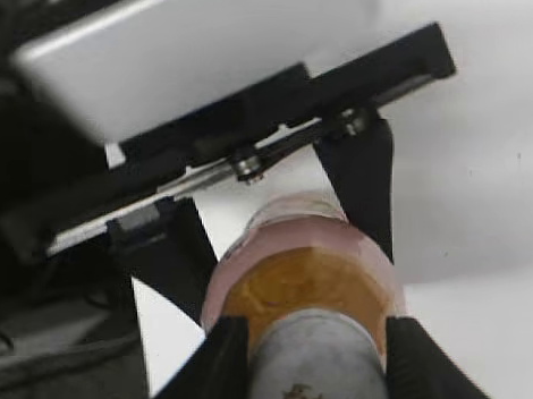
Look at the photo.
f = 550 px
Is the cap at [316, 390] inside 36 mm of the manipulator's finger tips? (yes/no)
yes
